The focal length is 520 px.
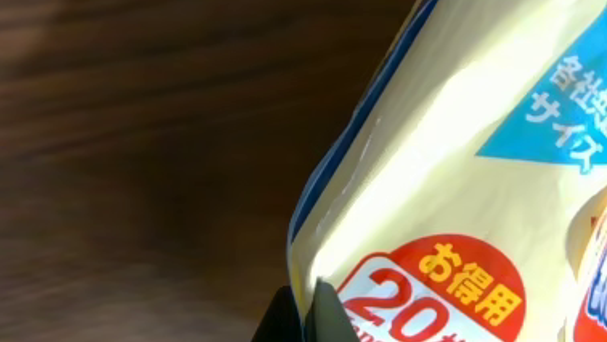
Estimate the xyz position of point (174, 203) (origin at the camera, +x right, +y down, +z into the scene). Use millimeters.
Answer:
(-25, 6, 101)

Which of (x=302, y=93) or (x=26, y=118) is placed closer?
(x=26, y=118)

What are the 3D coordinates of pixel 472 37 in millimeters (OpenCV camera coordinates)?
(30, -24, 92)

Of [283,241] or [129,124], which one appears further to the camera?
[283,241]

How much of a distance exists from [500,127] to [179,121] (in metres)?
0.061

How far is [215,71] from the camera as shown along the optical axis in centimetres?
9.7

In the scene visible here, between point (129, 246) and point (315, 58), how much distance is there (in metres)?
0.052

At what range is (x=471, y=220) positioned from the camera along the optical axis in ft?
0.324

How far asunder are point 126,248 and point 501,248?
71 millimetres

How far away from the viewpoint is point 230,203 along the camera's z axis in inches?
4.18

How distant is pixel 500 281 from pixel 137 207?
0.071 metres

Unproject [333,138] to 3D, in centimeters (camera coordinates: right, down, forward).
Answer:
(0.7, -0.7, 11.3)

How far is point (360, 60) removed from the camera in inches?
4.38

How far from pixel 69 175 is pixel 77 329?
0.030 meters

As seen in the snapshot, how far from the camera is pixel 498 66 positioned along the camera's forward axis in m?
0.095

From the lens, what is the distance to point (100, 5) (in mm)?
85

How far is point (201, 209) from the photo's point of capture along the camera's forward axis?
0.104 metres

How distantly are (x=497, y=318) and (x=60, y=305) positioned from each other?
0.271 feet

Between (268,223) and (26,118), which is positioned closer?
(26,118)

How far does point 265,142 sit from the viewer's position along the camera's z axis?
0.106 metres

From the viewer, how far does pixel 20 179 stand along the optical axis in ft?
0.286
